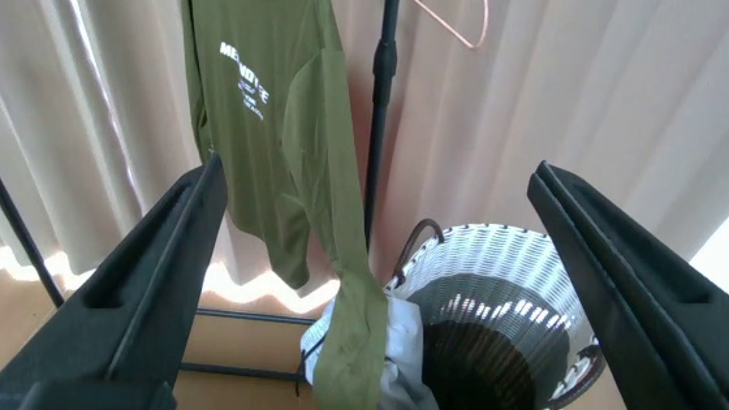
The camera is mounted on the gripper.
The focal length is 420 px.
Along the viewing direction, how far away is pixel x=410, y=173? around 36.9 in
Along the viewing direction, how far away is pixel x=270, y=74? around 20.8 in
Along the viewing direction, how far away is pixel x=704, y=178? around 34.4 in
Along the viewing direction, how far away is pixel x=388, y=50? around 22.7 in
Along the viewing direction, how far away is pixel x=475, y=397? around 37.9 in
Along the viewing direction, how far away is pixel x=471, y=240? around 32.5 in
